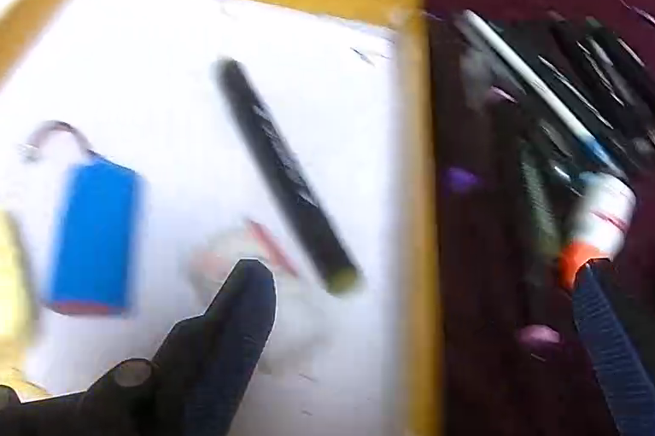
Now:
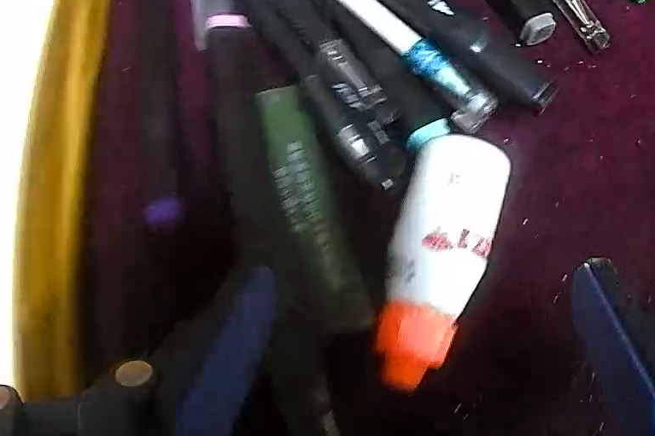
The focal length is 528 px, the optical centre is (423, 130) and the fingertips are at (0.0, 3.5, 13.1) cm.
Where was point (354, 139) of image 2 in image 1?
[557, 168]
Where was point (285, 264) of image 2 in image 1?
[525, 216]
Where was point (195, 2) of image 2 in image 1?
[465, 82]
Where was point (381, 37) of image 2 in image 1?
[567, 127]
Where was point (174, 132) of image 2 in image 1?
[454, 146]
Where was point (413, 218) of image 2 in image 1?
[591, 206]
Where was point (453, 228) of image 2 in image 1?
[610, 213]
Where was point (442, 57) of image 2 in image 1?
[599, 144]
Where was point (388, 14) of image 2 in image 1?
[572, 115]
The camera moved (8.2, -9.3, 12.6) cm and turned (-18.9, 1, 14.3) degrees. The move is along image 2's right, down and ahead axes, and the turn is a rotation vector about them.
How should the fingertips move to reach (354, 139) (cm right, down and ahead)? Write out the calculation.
Same point in image 1: (557, 168)
Lens distortion: small
With the camera's turn undone = (557, 168) rotated by (18.9, -1, -14.3) degrees = (536, -42)
Shift in x = 536 − 354 = 182 px
Pixels from centre = 536 − 423 = 113 px
Depth = (focal length × move right − pixels from centre × move ahead) / shift = (528 × 8.2 − 113 × 12.6) / 182 = (4329.6 − 1423.8) / 182 = 2905.8 / 182 = 16.0 cm
Right of the camera = (x − centre x) × depth / focal length = (354 − 423) × 16.0 / 528 = -2.1 cm
Down from the camera = (y − centre y) × depth / focal length = (139 − 130) × 16.0 / 528 = 0.3 cm
From the fingertips = (right, down, depth) − fingertips = (-2.1, 0.3, 16.0) − (0.0, 3.5, 13.1) = (-2.1, -3.2, 2.9) cm
If I closed now, would that point be between the fingertips? no
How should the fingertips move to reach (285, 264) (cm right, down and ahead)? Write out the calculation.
Same point in image 1: (525, 216)
Lens distortion: small
With the camera's turn undone = (525, 216) rotated by (18.9, -1, -14.3) degrees = (513, 15)
Shift in y = 15 − 264 = -249 px
Pixels from centre = 15 − 130 = -115 px
Depth = (focal length × move down − pixels from centre × move ahead) / shift = (528 × (-9.3) − (-115) × 12.6) / (-249) = (-4910.4 − (-1449)) / (-249) = -3461.4 / (-249) = 13.9 cm
Right of the camera ≈ -3.8 cm
Down from the camera ≈ 3.7 cm
From the fingertips = (right, down, depth) − fingertips = (-3.8, 3.7, 13.9) − (0.0, 3.5, 13.1) = (-3.8, 0.2, 0.8) cm
If I closed now, would that point be between the fingertips? maybe
